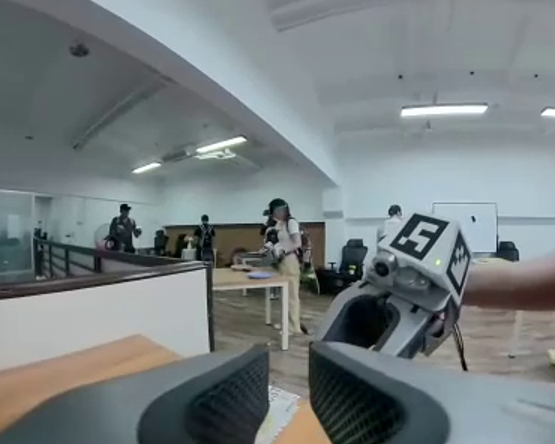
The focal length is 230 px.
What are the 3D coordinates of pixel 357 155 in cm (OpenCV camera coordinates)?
(159.2, -135.1, 426.2)

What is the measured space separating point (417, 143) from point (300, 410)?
4642 millimetres

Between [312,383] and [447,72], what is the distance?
3.97m

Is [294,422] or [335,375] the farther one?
[294,422]

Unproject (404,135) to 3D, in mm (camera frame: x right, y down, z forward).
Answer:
(2422, -1693, 3846)

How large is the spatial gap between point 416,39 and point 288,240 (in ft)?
9.62

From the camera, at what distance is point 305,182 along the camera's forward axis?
4.82m

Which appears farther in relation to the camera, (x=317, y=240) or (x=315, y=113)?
(x=317, y=240)

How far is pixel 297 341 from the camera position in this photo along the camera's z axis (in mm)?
2178

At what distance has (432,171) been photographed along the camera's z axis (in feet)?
11.86

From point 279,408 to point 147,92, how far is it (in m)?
4.39

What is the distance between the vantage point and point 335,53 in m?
2.57

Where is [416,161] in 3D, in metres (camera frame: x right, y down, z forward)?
(2.596, -1.173, 3.754)

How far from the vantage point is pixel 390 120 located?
3.83m

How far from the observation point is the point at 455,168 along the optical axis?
3.42 meters

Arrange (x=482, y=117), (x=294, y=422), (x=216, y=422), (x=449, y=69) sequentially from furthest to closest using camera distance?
(x=482, y=117), (x=449, y=69), (x=294, y=422), (x=216, y=422)

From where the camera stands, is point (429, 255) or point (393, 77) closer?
point (429, 255)

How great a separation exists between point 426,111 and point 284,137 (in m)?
2.17

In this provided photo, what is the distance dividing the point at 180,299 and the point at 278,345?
1.40 meters

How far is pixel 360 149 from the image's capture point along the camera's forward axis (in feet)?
13.89

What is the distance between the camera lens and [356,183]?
427.4 cm

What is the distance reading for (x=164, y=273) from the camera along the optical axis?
3.214 feet

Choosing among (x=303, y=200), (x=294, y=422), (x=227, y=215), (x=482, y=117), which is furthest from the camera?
(x=227, y=215)
